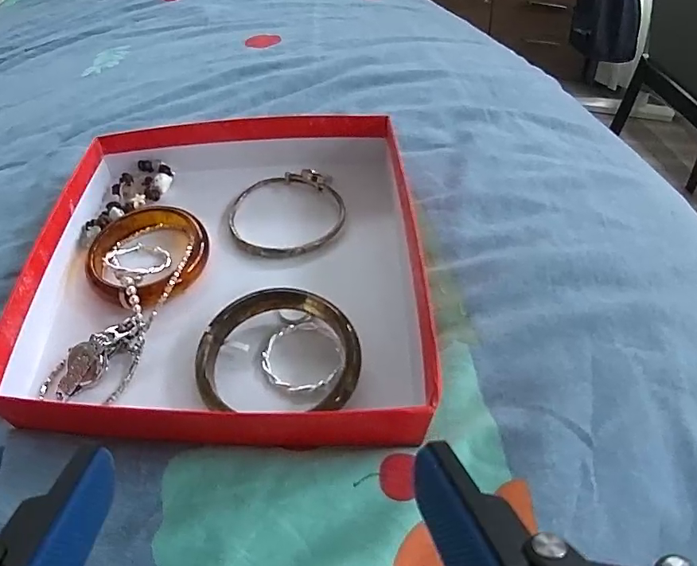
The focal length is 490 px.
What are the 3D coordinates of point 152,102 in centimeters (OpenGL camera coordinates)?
(-17.7, 17.4, -41.2)

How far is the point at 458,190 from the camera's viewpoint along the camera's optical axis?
303mm

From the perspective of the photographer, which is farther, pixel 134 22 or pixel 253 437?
pixel 134 22

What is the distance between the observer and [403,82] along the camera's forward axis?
0.420 metres

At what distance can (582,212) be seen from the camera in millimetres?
296

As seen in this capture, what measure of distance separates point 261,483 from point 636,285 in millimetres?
231

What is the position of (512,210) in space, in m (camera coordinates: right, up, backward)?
(0.103, 0.045, -0.291)

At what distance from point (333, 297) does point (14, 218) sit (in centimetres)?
23.8

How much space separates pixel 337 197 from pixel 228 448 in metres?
0.168

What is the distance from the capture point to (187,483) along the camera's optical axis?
7.05 inches

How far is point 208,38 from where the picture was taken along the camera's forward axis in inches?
21.57

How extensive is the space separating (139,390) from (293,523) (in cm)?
10.0

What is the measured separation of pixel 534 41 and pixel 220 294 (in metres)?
1.810

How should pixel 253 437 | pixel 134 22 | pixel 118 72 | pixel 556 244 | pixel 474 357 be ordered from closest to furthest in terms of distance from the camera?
pixel 253 437, pixel 474 357, pixel 556 244, pixel 118 72, pixel 134 22

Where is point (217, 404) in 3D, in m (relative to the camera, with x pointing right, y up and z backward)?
(-0.057, -0.054, -0.207)

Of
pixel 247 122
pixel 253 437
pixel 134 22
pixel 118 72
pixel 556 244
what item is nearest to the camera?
pixel 253 437

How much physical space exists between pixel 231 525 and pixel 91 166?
249 millimetres

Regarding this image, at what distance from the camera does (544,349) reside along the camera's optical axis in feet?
0.731

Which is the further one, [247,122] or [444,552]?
[247,122]

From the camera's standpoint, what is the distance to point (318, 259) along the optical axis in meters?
0.271

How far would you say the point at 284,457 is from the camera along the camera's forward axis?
18.8 centimetres

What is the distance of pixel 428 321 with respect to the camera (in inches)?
7.93
